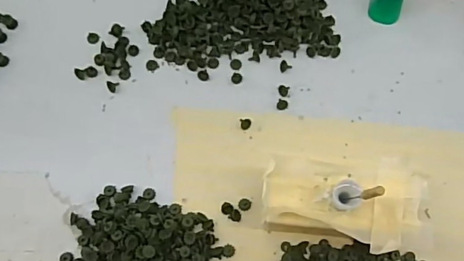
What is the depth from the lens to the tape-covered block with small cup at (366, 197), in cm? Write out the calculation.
Edges: (261, 203), (428, 208)
Physical size across the line of sight ≈ 9.0 cm
Apparent size = √((428 − 261)² + (208 − 203)²) = 167 px
Focal length ≈ 460 px
Depth = focal length × physical size ÷ apparent size = 460 × 9.0 ÷ 167 = 24.8 cm
